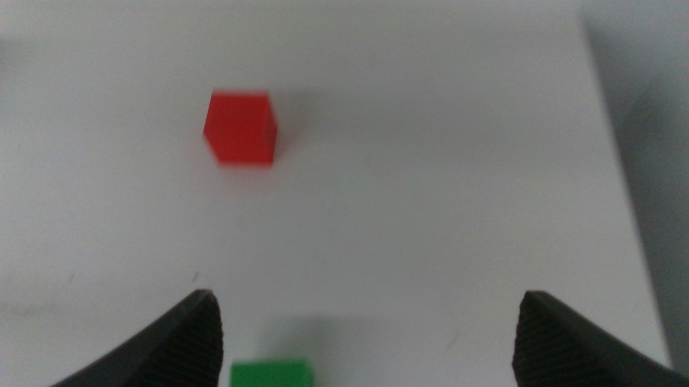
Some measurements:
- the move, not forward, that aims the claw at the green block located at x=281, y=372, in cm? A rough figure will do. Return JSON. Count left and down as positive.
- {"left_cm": 5, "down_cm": 15}
